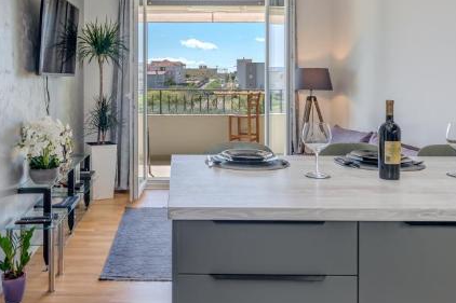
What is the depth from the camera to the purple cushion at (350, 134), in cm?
446.9
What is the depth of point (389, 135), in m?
1.77
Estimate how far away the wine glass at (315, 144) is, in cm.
182.3
